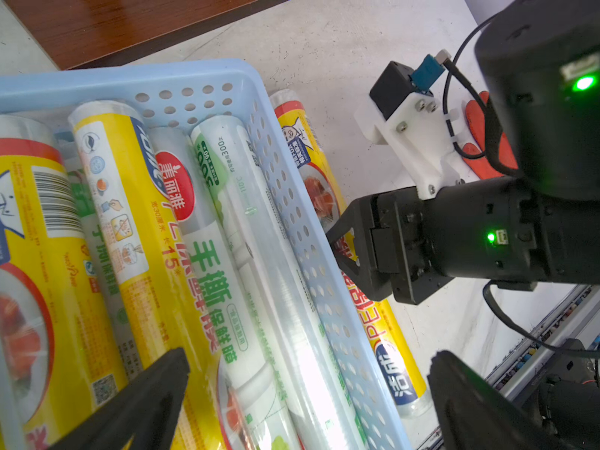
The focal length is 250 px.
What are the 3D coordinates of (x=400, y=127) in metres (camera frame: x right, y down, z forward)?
(0.076, -0.069, 0.186)

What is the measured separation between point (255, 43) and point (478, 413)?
14.32 inches

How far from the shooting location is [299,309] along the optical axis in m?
0.200

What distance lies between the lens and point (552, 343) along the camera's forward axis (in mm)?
336

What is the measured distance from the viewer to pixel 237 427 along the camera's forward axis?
0.483ft

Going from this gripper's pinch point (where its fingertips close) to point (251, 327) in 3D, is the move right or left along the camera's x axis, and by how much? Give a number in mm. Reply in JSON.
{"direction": "left", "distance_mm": 41}

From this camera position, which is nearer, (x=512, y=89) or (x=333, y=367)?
(x=512, y=89)

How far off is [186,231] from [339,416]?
0.171 m

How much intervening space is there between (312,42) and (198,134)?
222 mm

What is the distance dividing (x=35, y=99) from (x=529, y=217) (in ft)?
0.922

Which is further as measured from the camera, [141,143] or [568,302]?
[568,302]

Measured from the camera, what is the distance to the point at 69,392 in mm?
126

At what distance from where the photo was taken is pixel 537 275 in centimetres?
12.6

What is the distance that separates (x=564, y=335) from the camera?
0.346 m

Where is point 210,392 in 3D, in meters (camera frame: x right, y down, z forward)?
(-0.048, 0.086, 0.143)

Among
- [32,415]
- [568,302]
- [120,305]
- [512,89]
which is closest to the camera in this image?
[512,89]

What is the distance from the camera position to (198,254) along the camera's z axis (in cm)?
18.6

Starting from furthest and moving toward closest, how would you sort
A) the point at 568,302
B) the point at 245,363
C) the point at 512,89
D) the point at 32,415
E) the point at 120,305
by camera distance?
1. the point at 568,302
2. the point at 245,363
3. the point at 120,305
4. the point at 32,415
5. the point at 512,89

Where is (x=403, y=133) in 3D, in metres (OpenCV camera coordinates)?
(0.079, -0.065, 0.186)

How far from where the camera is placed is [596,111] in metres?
0.079

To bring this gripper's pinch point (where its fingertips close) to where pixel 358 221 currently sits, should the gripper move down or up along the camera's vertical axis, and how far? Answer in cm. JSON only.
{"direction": "up", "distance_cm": 5.2}

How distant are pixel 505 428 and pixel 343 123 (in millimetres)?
306

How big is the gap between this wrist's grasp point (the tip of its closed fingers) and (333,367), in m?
0.117

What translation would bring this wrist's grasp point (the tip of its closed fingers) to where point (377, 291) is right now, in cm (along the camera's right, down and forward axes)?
(5.0, -0.5, 8.1)

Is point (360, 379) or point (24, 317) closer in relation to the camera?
point (24, 317)

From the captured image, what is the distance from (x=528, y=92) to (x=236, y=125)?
0.644 feet

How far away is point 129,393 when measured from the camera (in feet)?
0.239
